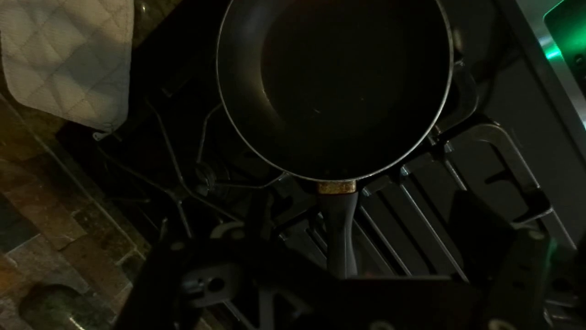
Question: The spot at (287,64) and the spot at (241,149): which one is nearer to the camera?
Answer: The spot at (287,64).

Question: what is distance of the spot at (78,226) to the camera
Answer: About 496 mm.

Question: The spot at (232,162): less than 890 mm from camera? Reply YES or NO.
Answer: YES.

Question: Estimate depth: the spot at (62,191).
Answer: About 503 mm.

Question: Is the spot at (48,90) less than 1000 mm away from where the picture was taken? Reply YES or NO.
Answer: YES.

